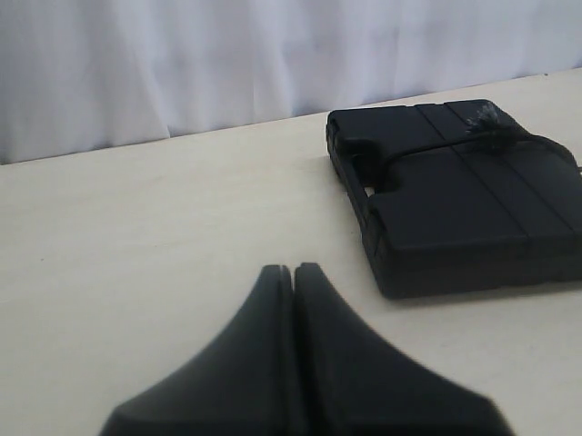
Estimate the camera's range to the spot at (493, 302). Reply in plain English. I'd estimate 14.3 inches.
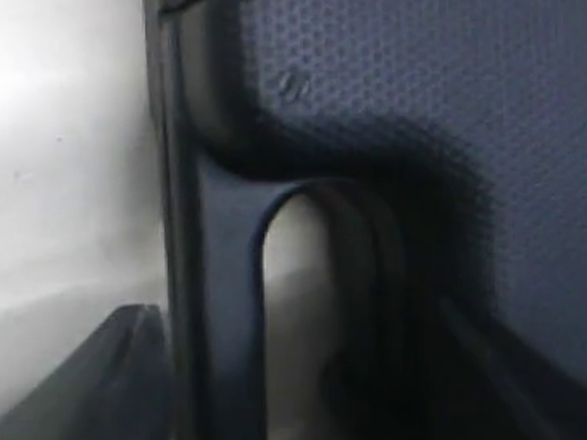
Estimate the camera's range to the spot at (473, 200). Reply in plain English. I'd estimate 5.3 inches.
